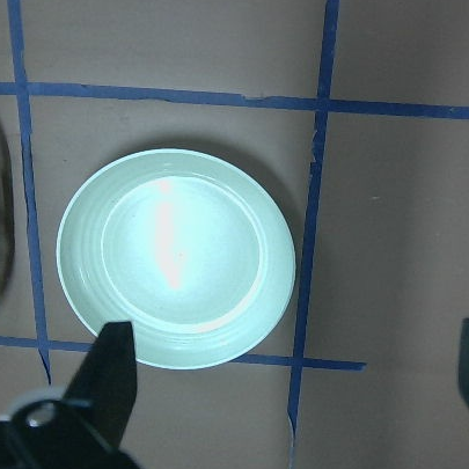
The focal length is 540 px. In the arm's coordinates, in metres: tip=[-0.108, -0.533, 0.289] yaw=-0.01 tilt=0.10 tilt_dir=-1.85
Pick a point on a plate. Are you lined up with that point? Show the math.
Plate: pixel (174, 246)
Where the gripper would land: (288, 147)
Gap right in the image ≈ -0.096 m
Gap up in the image ≈ -0.083 m
Image right, in the arm's axes = (cos(yaw), sin(yaw)) = (cos(-0.01), sin(-0.01)) = (1.000, -0.010)
Image up, in the arm's axes = (-sin(yaw), cos(yaw)) = (0.010, 1.000)
Move = gap right × image right + gap up × image up = -0.096 × (1.000, -0.010) + (-0.083) × (0.010, 1.000) = (-0.097, -0.082) m
New position = tip + move = (-0.108, -0.533) + (-0.097, -0.082) = (-0.205, -0.615) m
Distance to move = √((-0.097)² + (-0.082)²) = 0.127 m
Lined up (within 0.02 m)? 0.127 ≥ 0.02, so no
